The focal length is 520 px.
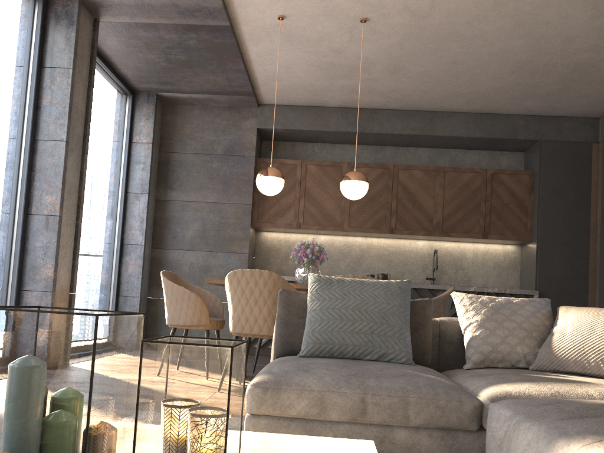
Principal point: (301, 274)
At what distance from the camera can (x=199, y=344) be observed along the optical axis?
825mm

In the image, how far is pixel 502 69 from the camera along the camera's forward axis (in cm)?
514

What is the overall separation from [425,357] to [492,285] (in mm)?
4424

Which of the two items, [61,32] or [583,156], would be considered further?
[583,156]

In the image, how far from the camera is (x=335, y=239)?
673 cm

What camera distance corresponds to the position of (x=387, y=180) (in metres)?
6.40

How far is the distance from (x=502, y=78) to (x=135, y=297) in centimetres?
461

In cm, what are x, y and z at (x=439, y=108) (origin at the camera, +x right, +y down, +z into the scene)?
(163, -197, 621)

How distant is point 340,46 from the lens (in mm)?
4874

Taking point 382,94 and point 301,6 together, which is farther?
point 382,94

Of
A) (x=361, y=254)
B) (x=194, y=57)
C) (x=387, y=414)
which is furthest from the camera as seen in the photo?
(x=361, y=254)

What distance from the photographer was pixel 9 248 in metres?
3.98

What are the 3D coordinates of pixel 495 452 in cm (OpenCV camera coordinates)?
(60, 55, 162)

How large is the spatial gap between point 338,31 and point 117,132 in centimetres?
273

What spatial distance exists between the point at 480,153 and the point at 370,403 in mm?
5662

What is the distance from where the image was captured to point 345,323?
7.83 feet

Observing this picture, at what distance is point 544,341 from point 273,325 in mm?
1676

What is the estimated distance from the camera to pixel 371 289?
2.52 meters

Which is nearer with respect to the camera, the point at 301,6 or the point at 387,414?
the point at 387,414

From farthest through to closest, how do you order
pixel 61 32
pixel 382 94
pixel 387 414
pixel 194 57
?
pixel 382 94, pixel 194 57, pixel 61 32, pixel 387 414

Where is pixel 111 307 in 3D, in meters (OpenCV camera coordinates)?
(-2.16, 0.38, 5.92)

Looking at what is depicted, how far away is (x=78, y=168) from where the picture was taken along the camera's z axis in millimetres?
4433

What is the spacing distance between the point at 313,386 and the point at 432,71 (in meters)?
4.38
